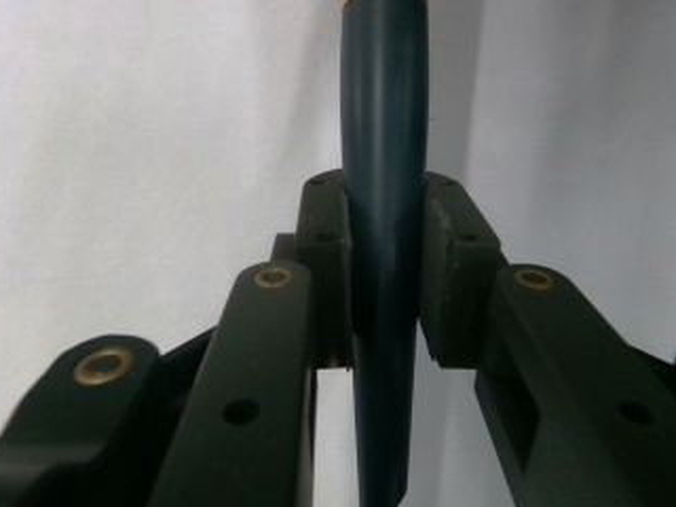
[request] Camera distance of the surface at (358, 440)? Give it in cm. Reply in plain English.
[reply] From the lens, the surface at (358, 440) is about 11.2 cm away.
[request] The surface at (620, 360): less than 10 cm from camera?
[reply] Yes
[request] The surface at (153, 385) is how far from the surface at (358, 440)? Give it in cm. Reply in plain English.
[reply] A string stretched from the surface at (358, 440) to the surface at (153, 385) would measure 6.4 cm.
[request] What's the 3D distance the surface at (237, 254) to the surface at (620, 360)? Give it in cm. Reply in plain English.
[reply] Measured point to point, the surface at (237, 254) and the surface at (620, 360) are 11.1 cm apart.
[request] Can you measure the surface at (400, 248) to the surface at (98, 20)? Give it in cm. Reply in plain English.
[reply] The 3D distance between the surface at (400, 248) and the surface at (98, 20) comes to 15.0 cm.
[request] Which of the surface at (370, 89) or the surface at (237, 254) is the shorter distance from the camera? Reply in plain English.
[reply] In this photo, of the surface at (370, 89) and the surface at (237, 254), the one closer to the camera is the surface at (370, 89).
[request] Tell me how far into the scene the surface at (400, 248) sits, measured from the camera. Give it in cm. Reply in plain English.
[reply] The surface at (400, 248) has a depth from the camera of 9.7 cm.
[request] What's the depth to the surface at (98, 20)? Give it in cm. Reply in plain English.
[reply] In this image, the depth of the surface at (98, 20) is roughly 16.9 cm.
